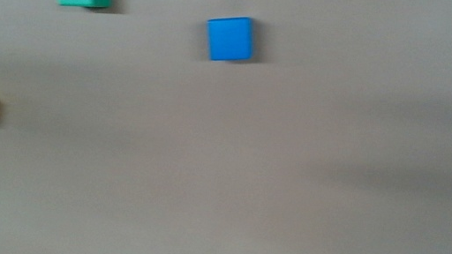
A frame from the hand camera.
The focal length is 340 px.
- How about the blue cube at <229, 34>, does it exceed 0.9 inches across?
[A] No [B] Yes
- B
